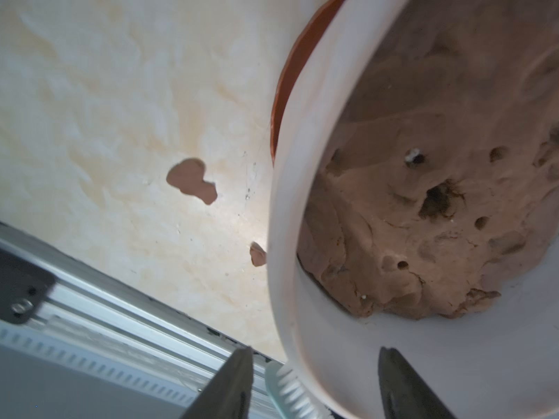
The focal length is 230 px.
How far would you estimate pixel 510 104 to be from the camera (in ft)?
0.291

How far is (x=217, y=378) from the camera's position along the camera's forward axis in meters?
0.074

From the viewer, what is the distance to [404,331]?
140mm

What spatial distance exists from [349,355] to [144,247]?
0.223 metres

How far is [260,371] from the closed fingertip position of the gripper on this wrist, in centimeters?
30.4

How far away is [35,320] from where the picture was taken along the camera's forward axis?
286 mm

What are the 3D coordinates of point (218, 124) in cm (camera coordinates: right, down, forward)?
(-4.9, -6.7, 20.7)

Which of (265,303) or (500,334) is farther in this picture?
(265,303)

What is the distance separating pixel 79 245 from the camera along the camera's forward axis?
25.2 centimetres

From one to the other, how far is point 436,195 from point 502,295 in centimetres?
8.9

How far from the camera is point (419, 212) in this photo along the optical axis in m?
0.116

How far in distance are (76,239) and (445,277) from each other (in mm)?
318

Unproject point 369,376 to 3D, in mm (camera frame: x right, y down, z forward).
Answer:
(48, 82, 116)

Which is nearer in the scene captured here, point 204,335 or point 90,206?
point 90,206

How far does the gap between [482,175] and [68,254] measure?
1.134 feet

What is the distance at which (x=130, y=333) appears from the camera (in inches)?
11.89

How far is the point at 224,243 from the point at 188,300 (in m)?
0.088

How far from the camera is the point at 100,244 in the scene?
0.828 ft

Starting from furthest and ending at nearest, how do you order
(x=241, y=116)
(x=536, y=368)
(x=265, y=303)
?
(x=265, y=303), (x=241, y=116), (x=536, y=368)

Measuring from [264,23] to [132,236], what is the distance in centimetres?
21.5

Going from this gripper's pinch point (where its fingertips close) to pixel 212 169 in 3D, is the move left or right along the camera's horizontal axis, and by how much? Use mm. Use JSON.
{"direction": "left", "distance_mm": 70}

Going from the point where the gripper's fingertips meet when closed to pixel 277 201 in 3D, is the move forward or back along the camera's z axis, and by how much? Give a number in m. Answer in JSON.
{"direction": "back", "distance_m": 0.033}

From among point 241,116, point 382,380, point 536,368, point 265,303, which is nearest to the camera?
point 382,380

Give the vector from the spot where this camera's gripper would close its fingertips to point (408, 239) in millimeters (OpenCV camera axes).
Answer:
(61, -38, 30)

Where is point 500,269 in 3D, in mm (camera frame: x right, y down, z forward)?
(137, 35, 129)

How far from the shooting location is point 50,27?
0.183 meters

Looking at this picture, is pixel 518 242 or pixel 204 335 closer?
pixel 518 242
